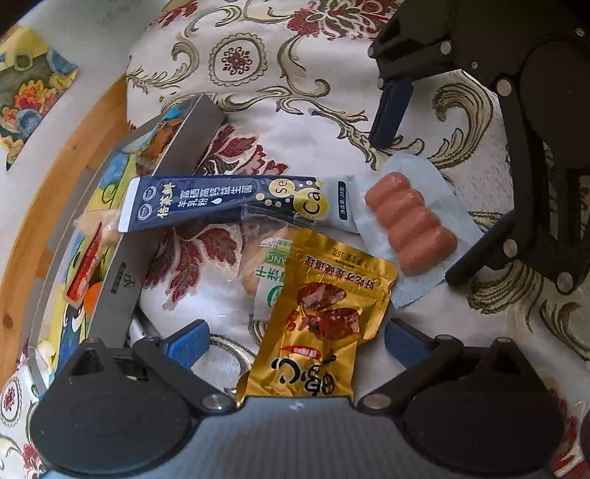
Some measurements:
**Relative to the camera, is pixel (249, 302) farther off than the gold pouch @ (320, 316)?**
Yes.

**Going by depth from the camera, is the grey tray @ (122, 265) the nearer one relative to pixel (295, 43)?**
Yes.

**what depth is the navy stick sachet @ (221, 200) at
Give it in cm.**
16.9 centimeters.

**How far does the camera sit from pixel (142, 86)? Give it in cm.**
28.5 centimeters.

**what is distance of pixel (142, 280) to the camera
Give it in cm.**
18.9 centimeters.

